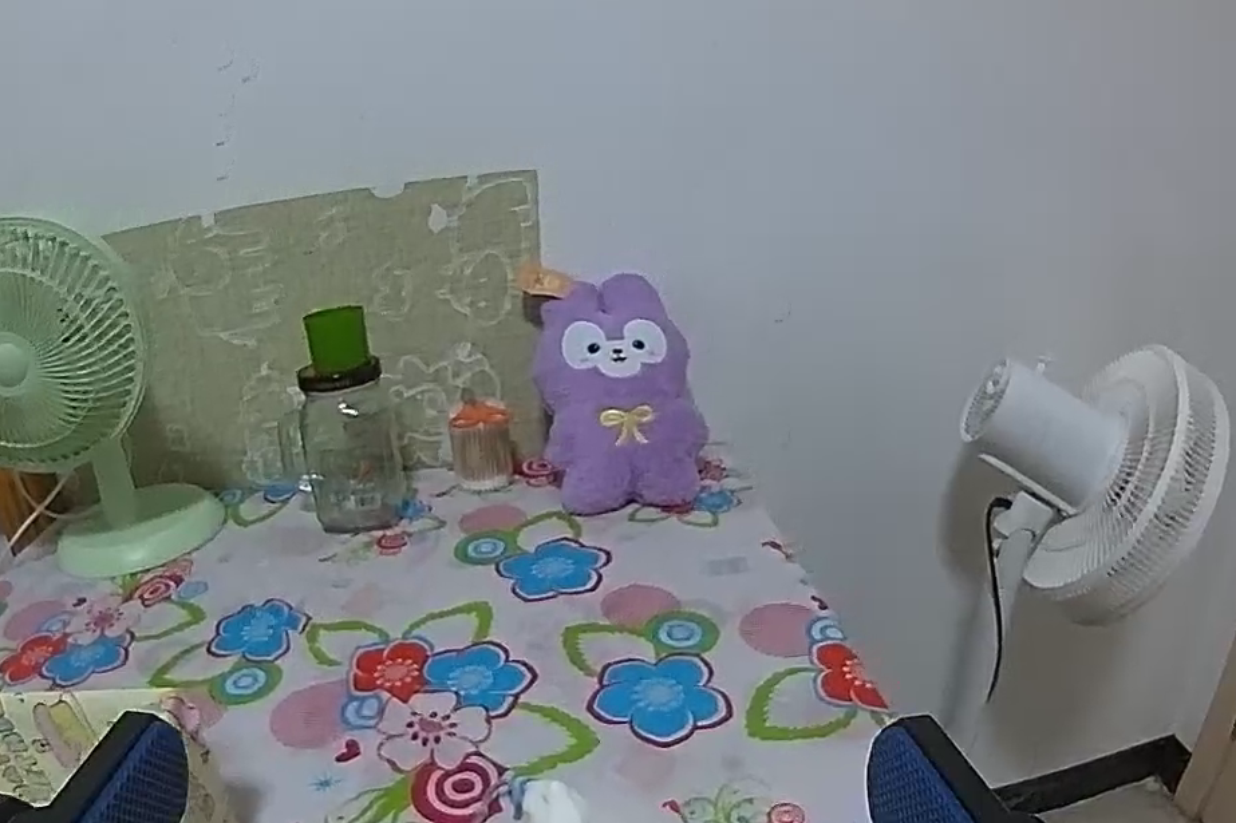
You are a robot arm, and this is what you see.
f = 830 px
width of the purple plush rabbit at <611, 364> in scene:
12.2 centimeters
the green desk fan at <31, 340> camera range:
54.4 centimeters
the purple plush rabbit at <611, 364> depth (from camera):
69.6 centimeters
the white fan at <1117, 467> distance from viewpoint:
63.2 centimeters
